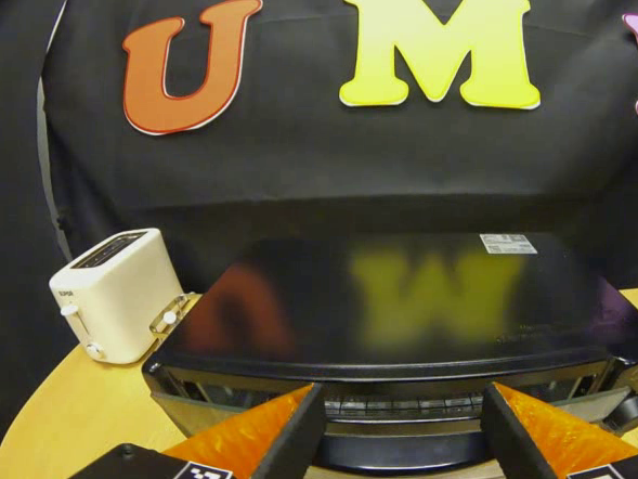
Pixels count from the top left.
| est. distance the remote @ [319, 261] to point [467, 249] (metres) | not found |
| point [607, 107] observed depth (metres) | 0.382 |
| nearer the camera, point [473, 149] or point [290, 318] | point [290, 318] |
| pixel of the glossy black electric oven | [405, 314] |
